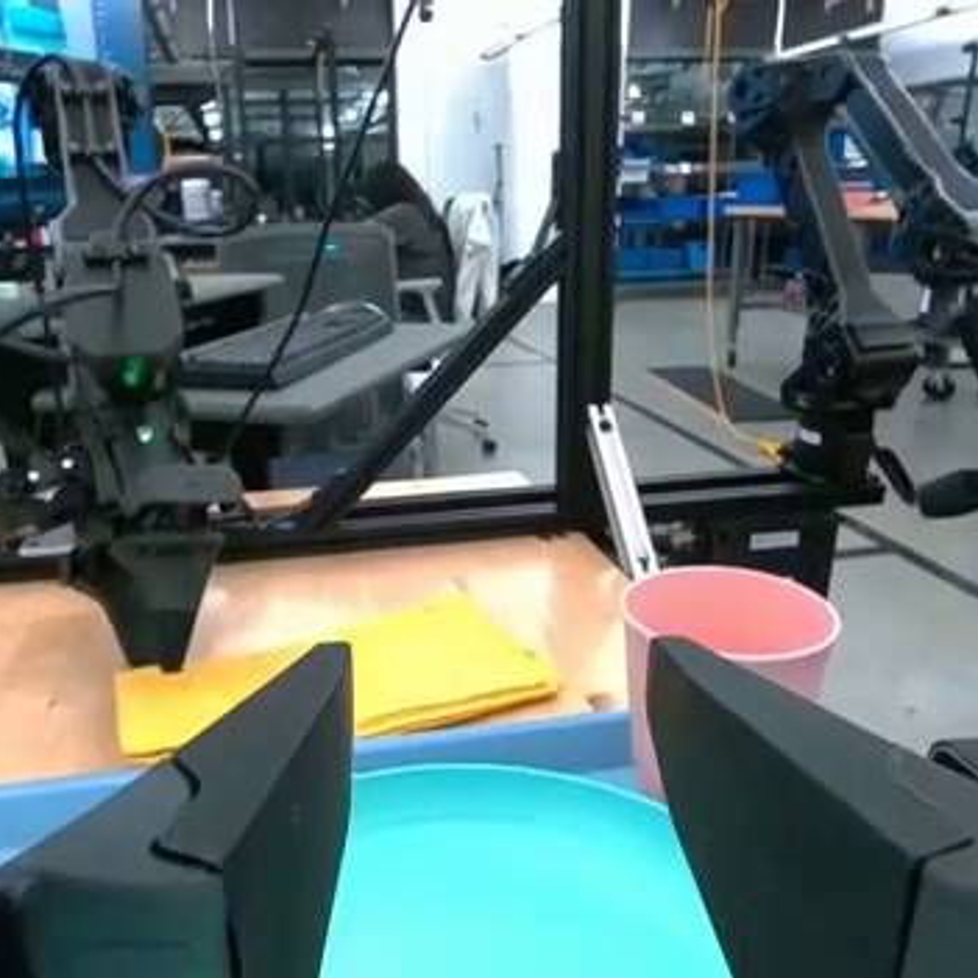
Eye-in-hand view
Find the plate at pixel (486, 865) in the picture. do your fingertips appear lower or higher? higher
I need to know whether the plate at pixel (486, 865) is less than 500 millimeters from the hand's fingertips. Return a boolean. true
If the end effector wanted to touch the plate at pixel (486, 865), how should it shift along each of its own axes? 21 millimeters right / 204 millimeters down / 197 millimeters forward
